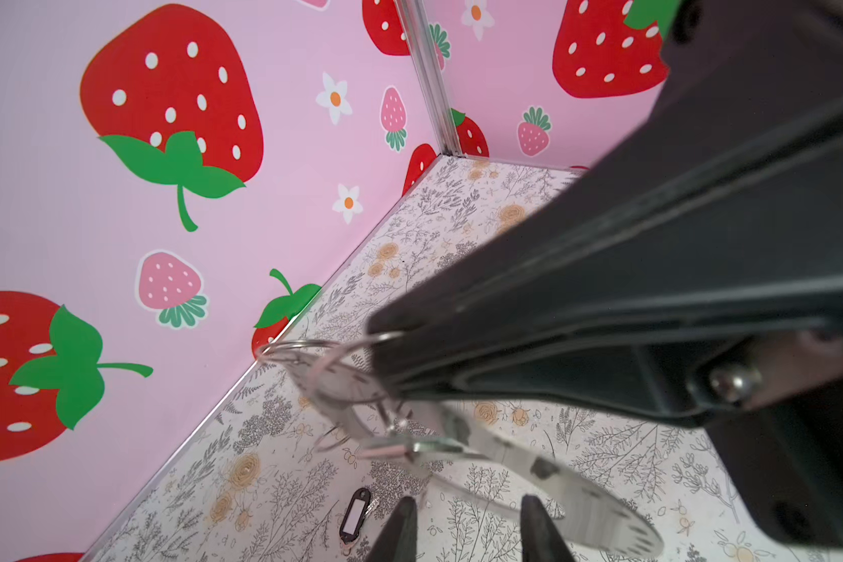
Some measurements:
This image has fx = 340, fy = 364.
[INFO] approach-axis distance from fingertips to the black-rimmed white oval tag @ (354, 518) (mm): 172
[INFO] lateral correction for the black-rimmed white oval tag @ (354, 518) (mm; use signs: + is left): 119
